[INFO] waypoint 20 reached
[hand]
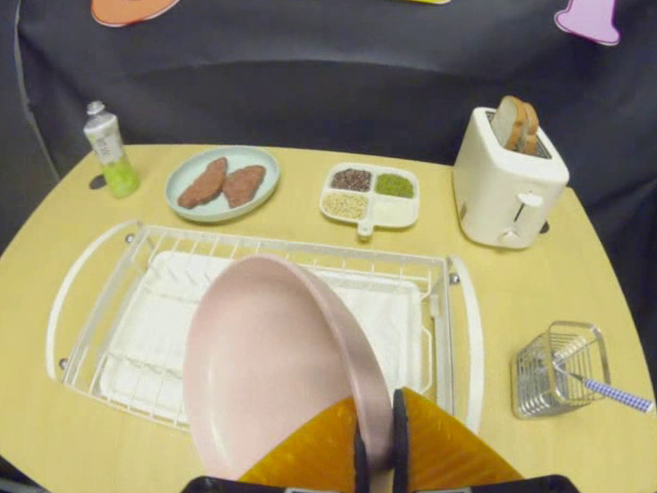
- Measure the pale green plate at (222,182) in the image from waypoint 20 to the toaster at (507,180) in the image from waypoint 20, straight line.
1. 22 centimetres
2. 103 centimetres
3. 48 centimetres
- 3
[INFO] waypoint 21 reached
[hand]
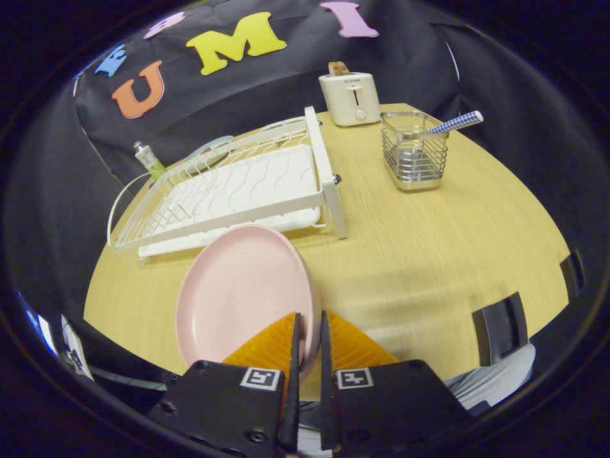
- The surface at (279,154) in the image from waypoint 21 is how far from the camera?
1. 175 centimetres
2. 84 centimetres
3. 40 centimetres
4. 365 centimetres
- 3
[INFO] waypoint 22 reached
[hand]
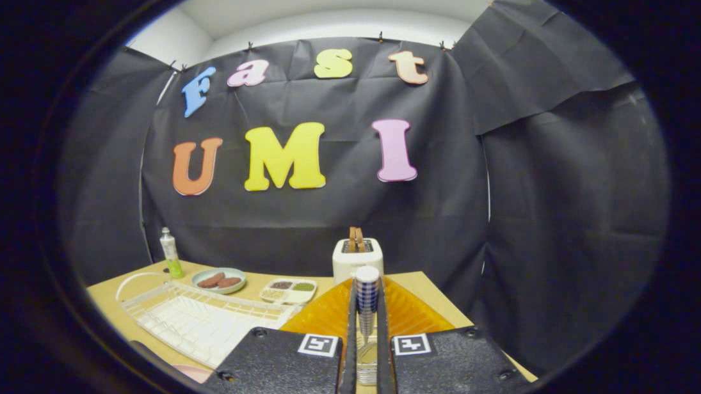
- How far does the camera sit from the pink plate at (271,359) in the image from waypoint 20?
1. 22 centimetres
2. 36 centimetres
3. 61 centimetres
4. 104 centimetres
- 1
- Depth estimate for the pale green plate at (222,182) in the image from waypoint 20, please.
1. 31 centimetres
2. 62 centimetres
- 2
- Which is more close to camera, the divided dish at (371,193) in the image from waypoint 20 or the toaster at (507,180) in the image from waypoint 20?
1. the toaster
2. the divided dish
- 1
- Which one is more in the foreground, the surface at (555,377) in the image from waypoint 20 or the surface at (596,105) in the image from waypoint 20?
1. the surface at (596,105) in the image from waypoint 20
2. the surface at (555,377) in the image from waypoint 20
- 2
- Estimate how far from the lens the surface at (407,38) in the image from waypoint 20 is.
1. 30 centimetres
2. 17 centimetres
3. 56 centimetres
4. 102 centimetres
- 3
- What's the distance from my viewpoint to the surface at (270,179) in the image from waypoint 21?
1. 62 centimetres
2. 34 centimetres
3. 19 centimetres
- 2
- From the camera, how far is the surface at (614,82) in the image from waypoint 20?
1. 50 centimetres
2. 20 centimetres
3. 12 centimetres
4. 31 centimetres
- 1
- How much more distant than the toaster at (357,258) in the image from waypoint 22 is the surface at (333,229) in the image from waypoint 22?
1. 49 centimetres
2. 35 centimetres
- 2
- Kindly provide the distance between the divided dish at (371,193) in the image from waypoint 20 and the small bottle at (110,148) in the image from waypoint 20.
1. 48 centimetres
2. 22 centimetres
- 1
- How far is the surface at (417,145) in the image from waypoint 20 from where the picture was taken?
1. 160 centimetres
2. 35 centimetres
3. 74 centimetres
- 3
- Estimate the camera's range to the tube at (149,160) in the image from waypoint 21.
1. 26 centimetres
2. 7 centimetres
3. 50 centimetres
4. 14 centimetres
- 3
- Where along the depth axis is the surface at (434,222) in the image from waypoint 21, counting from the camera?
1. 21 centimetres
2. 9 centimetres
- 1
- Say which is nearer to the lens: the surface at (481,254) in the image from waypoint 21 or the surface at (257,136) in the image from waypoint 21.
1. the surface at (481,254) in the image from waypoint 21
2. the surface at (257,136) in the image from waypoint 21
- 1
